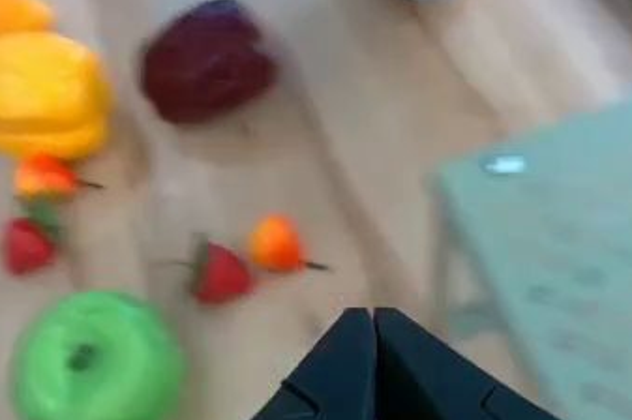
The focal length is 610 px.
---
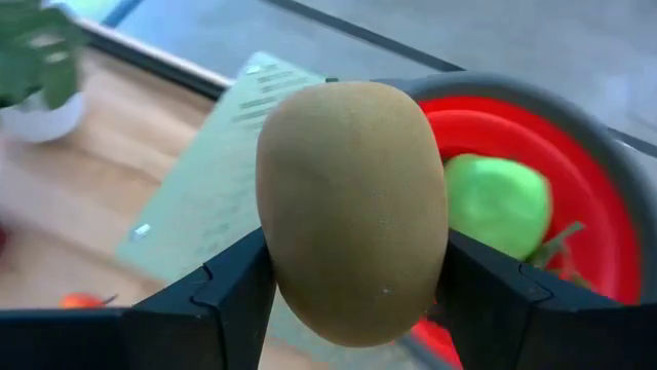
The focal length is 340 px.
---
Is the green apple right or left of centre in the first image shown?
left
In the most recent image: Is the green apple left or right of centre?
right
